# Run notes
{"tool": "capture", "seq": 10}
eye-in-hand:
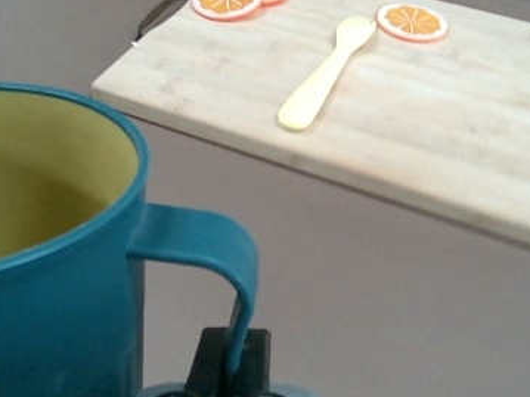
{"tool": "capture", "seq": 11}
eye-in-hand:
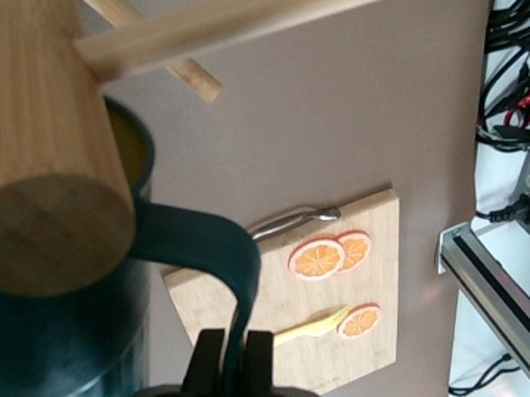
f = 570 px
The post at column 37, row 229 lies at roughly 8.4cm from the camera.
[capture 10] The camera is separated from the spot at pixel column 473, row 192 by 34.2cm.
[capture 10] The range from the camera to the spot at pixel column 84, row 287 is 10.6cm.
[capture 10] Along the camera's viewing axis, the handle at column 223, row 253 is 11.8cm out.
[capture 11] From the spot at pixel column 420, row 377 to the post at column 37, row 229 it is 89.9cm.
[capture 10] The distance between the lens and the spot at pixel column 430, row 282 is 31.7cm.
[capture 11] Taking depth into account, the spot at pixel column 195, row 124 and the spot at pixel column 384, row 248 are 26.9cm apart.
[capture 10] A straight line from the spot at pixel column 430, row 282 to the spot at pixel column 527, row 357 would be 6.0cm long.
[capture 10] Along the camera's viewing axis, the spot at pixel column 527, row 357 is 28.9cm out.
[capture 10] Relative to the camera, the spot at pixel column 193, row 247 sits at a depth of 11.7cm.
